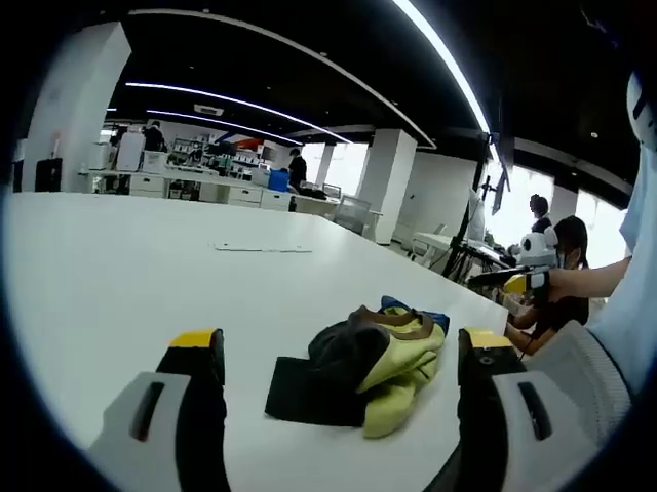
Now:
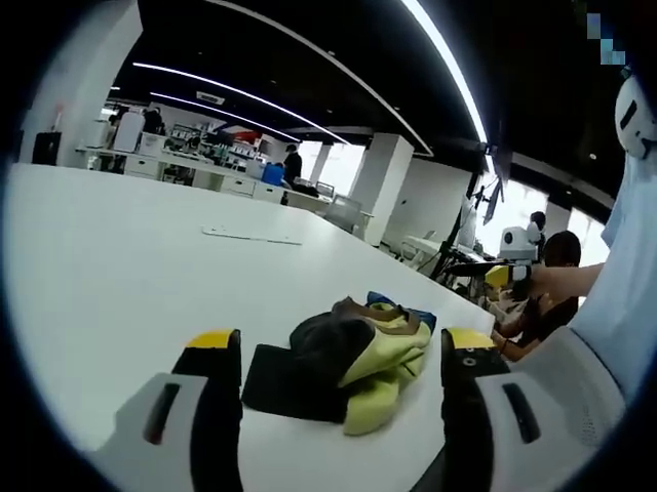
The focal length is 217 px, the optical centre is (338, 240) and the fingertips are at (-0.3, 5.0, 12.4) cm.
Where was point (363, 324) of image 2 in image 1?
[378, 333]
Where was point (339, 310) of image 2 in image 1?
[354, 319]
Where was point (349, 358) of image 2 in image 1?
[366, 365]
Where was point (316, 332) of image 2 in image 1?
[334, 342]
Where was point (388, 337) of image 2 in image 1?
[403, 343]
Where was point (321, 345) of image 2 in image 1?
[339, 354]
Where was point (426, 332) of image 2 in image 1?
[440, 334]
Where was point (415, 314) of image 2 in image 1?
[428, 316]
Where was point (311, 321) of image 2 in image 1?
[328, 331]
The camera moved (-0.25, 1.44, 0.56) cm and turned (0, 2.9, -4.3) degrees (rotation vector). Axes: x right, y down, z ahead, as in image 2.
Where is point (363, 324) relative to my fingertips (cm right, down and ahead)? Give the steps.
Match in image 1: (378, 333)
Lens distortion: too large to triangulate
Estimated depth ~ 19.8 cm
Right of the camera ~ 2.4 cm
Down from the camera ~ 8.2 cm
Offset = (right, down, depth) - fingertips = (2.4, 8.2, 19.8) - (-0.3, 5.0, 12.4) = (2.7, 3.2, 7.4) cm
Between the fingers? no
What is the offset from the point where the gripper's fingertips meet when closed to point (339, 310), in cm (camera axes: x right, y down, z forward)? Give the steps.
Match in image 1: (354, 319)
Lens distortion: too large to triangulate
Estimated depth ~ 22.6 cm
Right of the camera ~ 0.0 cm
Down from the camera ~ 7.6 cm
Offset = (right, down, depth) - fingertips = (0.0, 7.6, 22.6) - (-0.3, 5.0, 12.4) = (0.3, 2.6, 10.2) cm
Between the fingers? no
